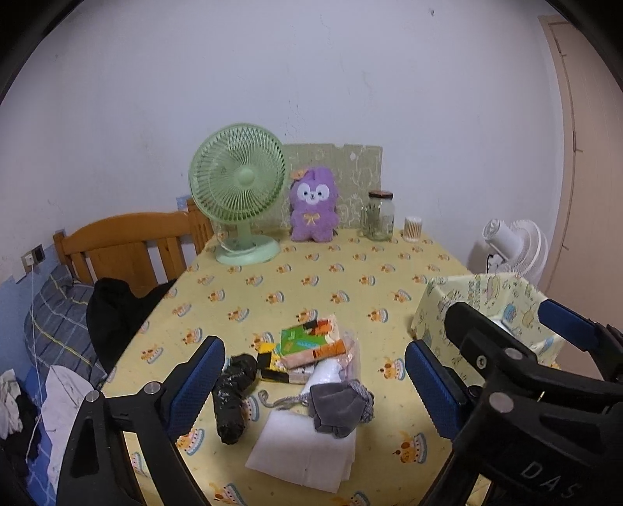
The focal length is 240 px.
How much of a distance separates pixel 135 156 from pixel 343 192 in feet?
2.500

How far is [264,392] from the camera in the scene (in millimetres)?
259

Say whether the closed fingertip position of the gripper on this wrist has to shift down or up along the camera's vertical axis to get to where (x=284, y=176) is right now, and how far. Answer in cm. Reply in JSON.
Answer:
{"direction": "up", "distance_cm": 25.3}

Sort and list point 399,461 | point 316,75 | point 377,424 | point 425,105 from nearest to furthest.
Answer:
point 399,461
point 377,424
point 316,75
point 425,105

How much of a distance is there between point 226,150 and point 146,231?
21.34 inches

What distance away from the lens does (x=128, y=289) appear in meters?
0.680

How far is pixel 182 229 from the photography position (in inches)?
28.45

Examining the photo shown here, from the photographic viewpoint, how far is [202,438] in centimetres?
19.2

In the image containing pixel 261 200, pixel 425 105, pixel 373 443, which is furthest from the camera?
pixel 425 105

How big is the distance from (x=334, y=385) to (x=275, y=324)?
0.613ft

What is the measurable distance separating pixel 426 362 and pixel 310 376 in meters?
0.178

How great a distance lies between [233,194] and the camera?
17.39 inches

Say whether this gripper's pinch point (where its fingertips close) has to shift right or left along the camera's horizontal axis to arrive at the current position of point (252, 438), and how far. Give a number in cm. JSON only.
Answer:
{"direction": "left", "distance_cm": 6.4}

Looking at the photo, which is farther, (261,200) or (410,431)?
(261,200)

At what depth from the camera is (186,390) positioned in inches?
2.78

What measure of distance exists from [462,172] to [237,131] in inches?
30.03

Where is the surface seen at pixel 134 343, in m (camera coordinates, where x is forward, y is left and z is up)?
(0.309, 0.304, -0.120)

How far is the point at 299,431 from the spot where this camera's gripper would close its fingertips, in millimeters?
124

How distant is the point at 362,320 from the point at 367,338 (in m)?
0.042

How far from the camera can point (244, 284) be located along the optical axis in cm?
48.6

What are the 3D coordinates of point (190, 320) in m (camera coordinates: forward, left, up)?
(0.373, 0.215, -0.084)

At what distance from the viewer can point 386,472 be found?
162 mm

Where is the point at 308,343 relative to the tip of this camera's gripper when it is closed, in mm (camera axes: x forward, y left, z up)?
(122, 5, -42)

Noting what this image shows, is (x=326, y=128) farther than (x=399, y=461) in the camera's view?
Yes

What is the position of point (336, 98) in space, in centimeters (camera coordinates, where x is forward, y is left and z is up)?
(59.1, -6.7, 53.3)

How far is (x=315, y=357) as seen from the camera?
9.77 inches

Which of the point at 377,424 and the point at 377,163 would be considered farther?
the point at 377,163
